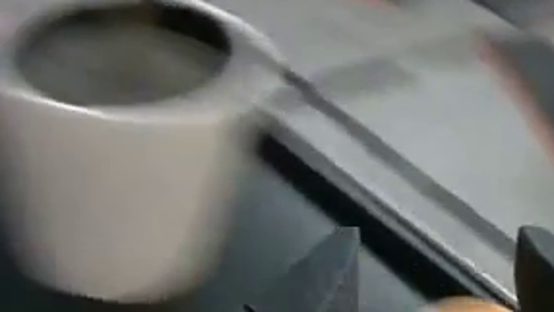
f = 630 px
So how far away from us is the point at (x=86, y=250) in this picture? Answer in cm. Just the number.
35.0

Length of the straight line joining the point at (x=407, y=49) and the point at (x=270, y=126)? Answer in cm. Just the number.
238.0

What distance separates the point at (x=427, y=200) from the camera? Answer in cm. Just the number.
195.4

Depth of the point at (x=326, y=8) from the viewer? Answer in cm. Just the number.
295.7

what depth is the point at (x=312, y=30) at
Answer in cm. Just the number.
276.7

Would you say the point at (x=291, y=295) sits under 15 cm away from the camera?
Yes

